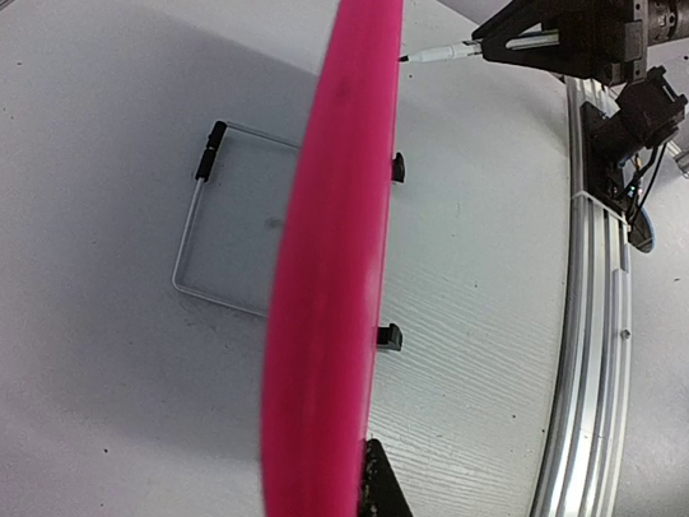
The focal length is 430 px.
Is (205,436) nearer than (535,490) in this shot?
Yes

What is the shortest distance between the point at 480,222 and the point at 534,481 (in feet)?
0.824

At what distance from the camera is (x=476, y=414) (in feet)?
1.076

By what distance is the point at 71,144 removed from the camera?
0.304 metres

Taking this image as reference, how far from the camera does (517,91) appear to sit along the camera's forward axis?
54.5cm

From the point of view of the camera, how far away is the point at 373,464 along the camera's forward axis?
0.271 ft

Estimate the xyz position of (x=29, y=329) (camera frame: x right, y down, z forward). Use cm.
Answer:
(-21.7, 5.2, 24.3)

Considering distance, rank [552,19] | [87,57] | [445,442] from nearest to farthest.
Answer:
[552,19]
[445,442]
[87,57]

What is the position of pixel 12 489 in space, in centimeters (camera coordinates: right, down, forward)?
(-21.5, 15.4, 19.8)

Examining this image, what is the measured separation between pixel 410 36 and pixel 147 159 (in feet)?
1.227

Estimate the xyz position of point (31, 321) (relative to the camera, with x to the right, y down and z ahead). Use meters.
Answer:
(-0.217, 0.047, 0.246)

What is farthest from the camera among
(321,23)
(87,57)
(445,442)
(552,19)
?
(321,23)

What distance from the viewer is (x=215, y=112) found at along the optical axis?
363mm

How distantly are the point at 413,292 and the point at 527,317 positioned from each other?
0.125 meters

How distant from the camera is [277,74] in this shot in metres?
0.405

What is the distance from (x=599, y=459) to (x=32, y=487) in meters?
0.463

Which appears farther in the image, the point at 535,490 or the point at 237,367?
the point at 535,490

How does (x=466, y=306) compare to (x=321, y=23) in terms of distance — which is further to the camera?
(x=321, y=23)

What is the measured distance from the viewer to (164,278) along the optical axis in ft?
0.960

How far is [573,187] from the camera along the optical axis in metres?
0.496

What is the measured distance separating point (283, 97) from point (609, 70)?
289mm

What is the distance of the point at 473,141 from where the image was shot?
461 mm

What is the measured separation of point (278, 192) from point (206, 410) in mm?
180
